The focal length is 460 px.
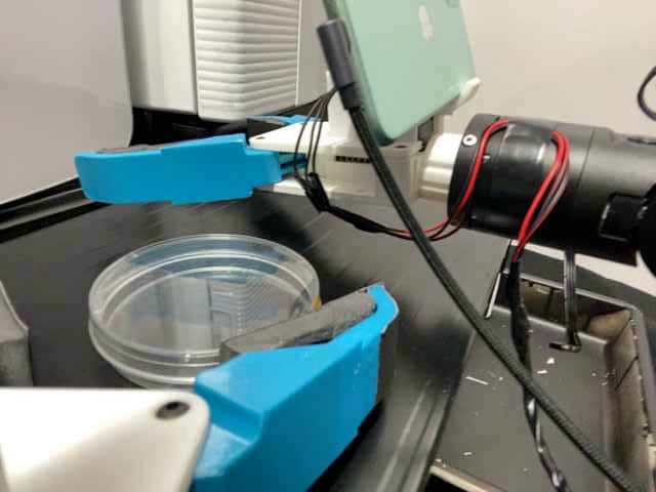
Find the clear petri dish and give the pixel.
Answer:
[175,308]

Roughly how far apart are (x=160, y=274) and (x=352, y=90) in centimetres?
12.4

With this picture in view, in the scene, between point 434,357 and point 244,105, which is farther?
point 244,105

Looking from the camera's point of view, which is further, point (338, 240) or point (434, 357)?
point (338, 240)

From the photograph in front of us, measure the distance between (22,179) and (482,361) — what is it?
371mm

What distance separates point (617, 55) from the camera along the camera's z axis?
0.47 m

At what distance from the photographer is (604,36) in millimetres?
473

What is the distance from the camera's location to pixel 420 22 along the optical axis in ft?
0.61

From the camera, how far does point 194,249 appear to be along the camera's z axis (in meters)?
0.22

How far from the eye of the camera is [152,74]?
38.8 cm

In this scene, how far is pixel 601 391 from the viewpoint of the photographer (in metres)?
0.38

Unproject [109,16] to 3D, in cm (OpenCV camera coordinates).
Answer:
(-15.9, -16.7, 34.2)

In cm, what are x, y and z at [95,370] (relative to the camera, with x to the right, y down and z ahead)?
(-8.5, 4.7, 17.2)

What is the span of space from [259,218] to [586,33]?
40.9cm

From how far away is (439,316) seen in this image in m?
0.22

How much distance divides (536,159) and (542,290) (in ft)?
1.00

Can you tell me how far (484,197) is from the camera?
194mm
